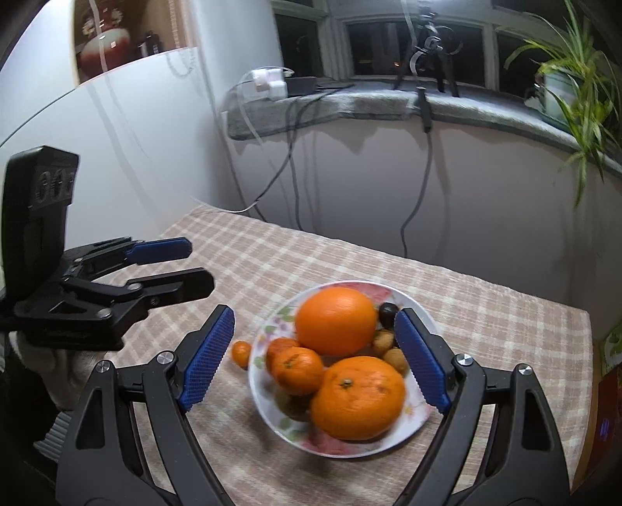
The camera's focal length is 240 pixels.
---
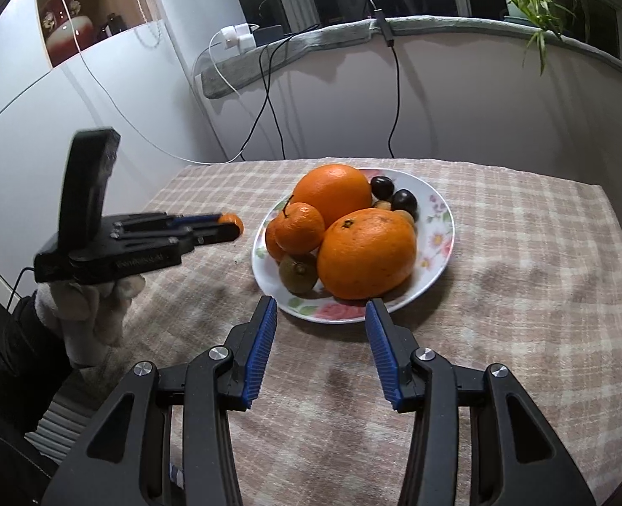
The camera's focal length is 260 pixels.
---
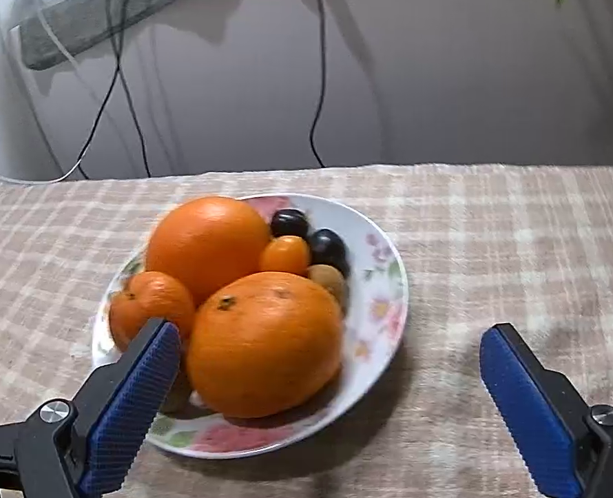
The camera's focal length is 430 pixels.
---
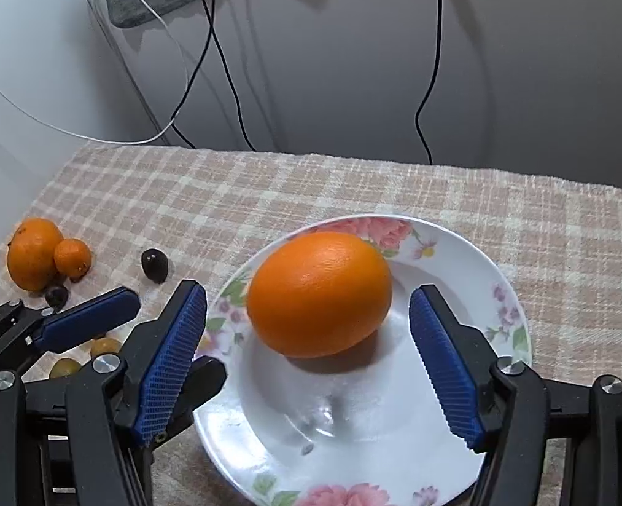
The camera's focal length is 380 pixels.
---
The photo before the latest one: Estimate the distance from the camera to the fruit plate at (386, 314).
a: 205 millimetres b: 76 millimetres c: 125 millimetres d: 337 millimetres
a: 205 millimetres
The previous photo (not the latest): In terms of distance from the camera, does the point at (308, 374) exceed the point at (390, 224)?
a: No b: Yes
a: No
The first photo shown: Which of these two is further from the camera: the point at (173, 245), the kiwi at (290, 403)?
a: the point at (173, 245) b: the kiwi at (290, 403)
a: the point at (173, 245)
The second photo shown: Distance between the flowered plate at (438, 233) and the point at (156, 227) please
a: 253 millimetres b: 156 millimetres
a: 253 millimetres
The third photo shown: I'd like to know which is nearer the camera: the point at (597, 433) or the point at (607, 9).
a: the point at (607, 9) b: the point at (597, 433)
b: the point at (597, 433)
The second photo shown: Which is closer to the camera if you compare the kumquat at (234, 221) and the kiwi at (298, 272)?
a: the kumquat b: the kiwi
b: the kiwi
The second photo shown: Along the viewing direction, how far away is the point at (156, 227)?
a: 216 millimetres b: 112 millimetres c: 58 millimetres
a: 216 millimetres
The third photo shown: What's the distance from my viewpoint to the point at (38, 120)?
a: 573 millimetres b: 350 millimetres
a: 573 millimetres
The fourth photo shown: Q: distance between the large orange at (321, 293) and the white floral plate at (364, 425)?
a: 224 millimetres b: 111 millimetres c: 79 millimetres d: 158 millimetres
c: 79 millimetres
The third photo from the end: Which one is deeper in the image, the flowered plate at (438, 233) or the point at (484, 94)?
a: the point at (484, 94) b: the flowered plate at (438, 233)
a: the point at (484, 94)
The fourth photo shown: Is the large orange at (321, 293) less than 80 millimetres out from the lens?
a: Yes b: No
b: No
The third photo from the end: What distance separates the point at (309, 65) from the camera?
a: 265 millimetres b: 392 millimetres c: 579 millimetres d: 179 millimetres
b: 392 millimetres
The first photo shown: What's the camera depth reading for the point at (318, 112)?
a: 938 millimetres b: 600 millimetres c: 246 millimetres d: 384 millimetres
d: 384 millimetres
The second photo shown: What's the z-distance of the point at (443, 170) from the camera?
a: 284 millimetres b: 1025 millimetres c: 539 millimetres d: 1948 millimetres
a: 284 millimetres
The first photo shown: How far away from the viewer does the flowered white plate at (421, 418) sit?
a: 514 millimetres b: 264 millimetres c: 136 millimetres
c: 136 millimetres
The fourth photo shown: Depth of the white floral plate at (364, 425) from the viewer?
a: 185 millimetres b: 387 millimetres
a: 185 millimetres
